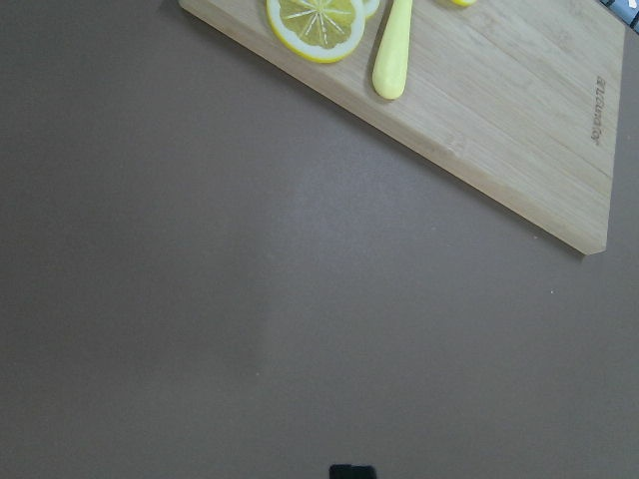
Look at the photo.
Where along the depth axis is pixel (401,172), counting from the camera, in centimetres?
30.0 cm
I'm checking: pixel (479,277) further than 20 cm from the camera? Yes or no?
Yes
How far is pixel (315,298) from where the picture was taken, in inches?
9.9 in
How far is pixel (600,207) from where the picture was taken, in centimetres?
35.1 cm
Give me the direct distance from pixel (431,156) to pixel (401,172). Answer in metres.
0.024 m
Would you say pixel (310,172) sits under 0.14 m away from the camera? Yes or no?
No
